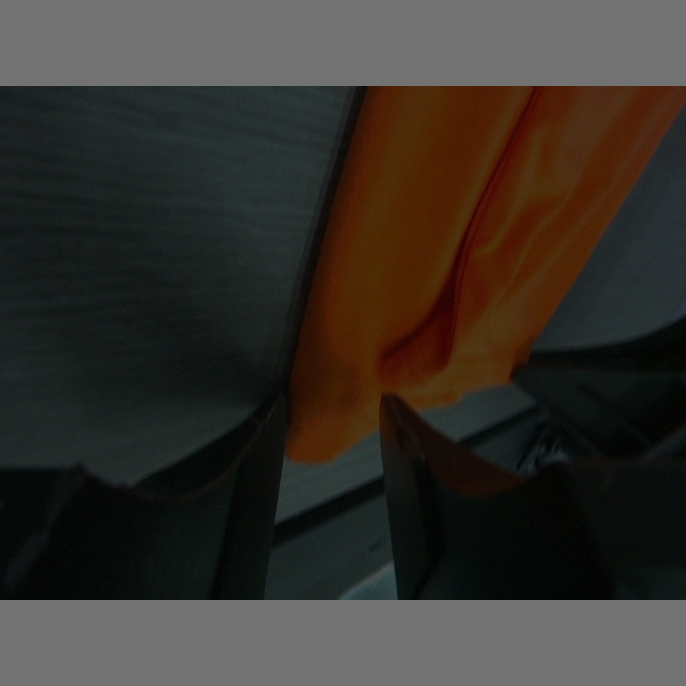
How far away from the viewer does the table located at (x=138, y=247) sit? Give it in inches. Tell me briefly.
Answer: 3.6 inches, roughly.
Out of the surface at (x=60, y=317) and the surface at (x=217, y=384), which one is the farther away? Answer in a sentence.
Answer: The surface at (x=217, y=384) is further.
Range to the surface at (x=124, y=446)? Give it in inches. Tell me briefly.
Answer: Roughly 4.7 inches from the viewpoint.
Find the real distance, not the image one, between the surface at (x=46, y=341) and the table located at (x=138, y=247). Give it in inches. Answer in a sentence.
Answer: I get 1.1 inches.
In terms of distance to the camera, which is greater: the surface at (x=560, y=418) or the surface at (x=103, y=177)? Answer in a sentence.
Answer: The surface at (x=560, y=418) is the more distant one.
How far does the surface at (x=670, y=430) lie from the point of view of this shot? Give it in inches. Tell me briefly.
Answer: Looks like 8.9 inches.
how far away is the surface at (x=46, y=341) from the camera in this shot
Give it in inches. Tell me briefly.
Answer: Maybe 3.5 inches.
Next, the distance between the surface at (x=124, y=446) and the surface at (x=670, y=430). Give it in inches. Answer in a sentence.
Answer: That's roughly 10.4 inches.
